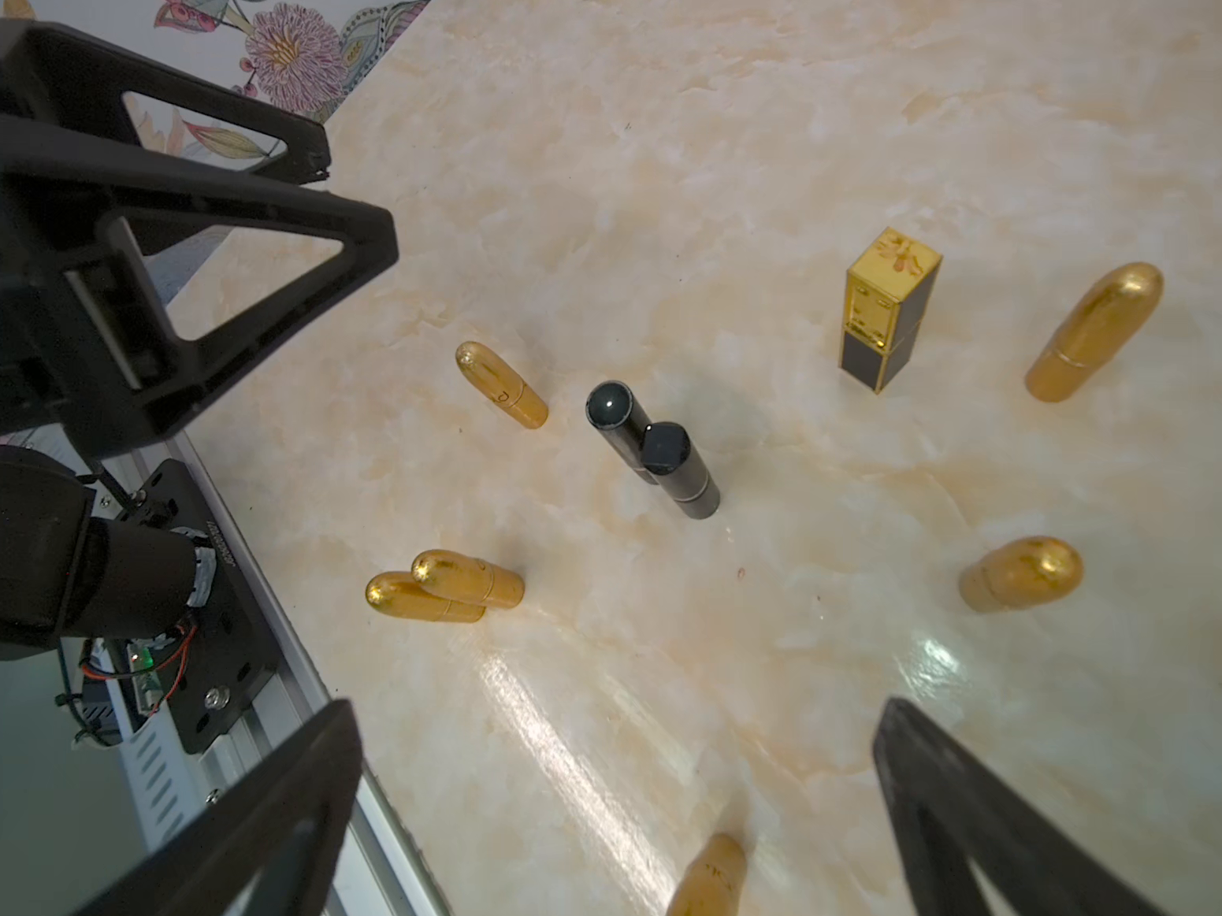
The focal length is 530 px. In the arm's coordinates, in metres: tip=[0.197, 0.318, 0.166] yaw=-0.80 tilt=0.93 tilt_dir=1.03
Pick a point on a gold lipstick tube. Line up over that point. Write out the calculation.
Gold lipstick tube: pixel (1119, 302)
Spot straight below the gripper: (734, 712)
Gap right in the image ≈ 0.142 m
Gap up in the image ≈ 0.115 m
Image right, in the arm's axes = (cos(yaw), sin(yaw)) = (cos(-0.80), sin(-0.80)) = (0.697, -0.717)
Image up, in the arm's axes = (-sin(yaw), cos(yaw)) = (0.717, 0.697)
Move = gap right × image right + gap up × image up = 0.142 × (0.697, -0.717) + 0.115 × (0.717, 0.697) = (0.181, -0.022) m
New position = tip + move = (0.197, 0.318) + (0.181, -0.022) = (0.378, 0.296) m
Length of the move = √(0.181² + (-0.022)²) = 0.182 m
Lined up before moving (within 0.02 m)? 0.182 ≥ 0.02, so no
